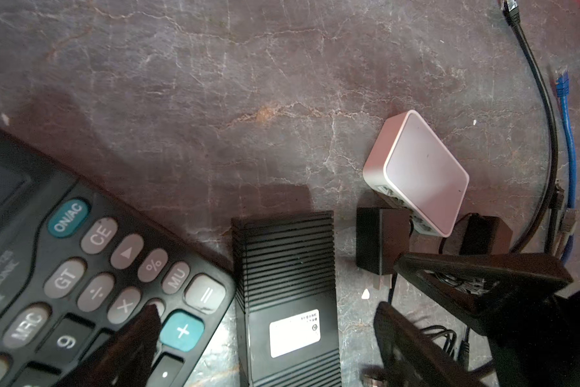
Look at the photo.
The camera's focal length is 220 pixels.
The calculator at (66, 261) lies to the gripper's left.
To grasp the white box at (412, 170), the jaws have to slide right.
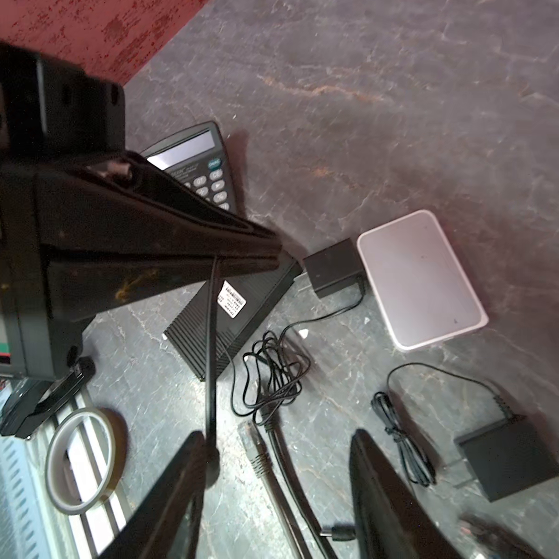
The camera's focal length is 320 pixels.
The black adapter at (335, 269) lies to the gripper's right.
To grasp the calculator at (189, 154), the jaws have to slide left.
